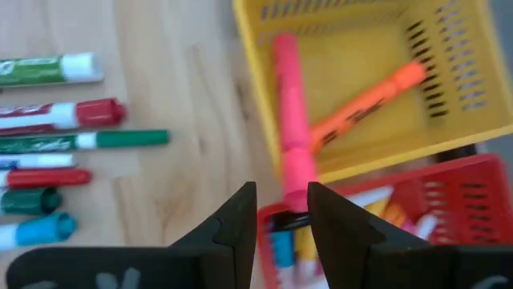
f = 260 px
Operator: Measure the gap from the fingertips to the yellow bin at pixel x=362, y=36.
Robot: Something like 6.3 inches.
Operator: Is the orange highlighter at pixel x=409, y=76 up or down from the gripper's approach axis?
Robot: Move up.
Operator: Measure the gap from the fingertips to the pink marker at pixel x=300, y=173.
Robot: Something like 1.1 inches.
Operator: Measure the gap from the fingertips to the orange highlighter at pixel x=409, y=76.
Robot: Something like 5.8 inches.
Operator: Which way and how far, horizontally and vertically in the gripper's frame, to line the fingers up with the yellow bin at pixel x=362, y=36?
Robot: Go 2.9 inches to the right and 2.5 inches up.
